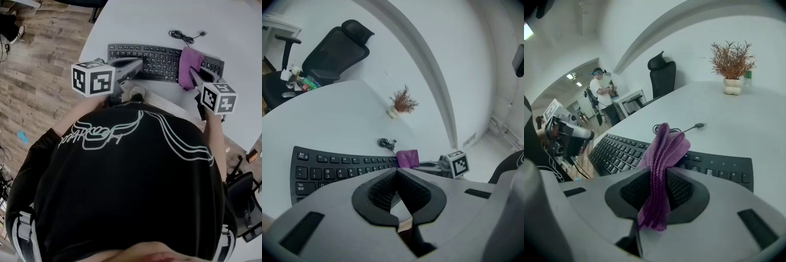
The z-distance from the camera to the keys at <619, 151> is 20 cm.
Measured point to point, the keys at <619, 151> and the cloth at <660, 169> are 14 cm apart.
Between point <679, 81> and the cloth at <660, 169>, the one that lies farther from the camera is point <679, 81>.
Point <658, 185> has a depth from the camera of 9 cm.
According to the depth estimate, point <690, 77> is 69 cm from the camera.
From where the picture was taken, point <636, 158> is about 16 cm away.
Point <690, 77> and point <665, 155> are 92 cm apart.
